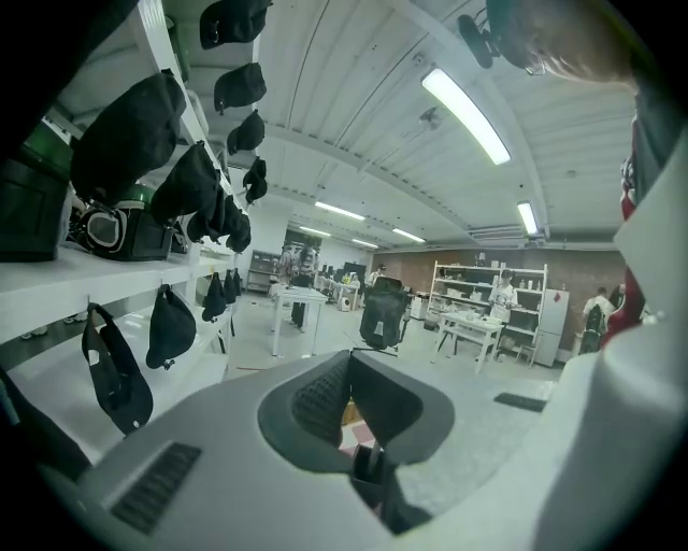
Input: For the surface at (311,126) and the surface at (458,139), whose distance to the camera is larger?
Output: the surface at (311,126)
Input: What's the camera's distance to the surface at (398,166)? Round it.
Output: 2.2 m
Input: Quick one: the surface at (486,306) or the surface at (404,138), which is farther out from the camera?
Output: the surface at (486,306)
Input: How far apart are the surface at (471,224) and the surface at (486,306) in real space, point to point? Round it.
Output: 2.0 m
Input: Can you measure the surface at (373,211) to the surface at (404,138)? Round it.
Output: 2.6 m
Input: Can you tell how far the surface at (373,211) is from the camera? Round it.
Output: 4.1 m
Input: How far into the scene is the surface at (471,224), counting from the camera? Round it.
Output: 3.4 m
